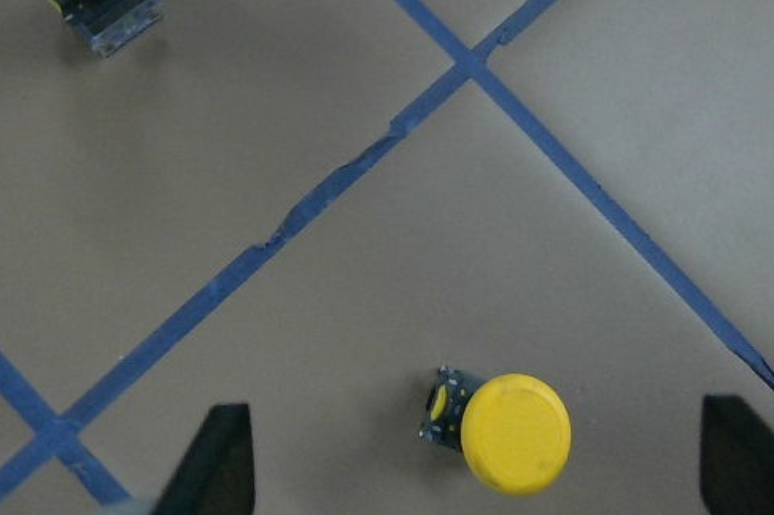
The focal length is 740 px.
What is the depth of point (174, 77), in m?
0.330
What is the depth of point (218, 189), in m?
0.323
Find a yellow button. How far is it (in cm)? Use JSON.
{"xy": [517, 429], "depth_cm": 24.9}
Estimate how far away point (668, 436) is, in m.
0.339
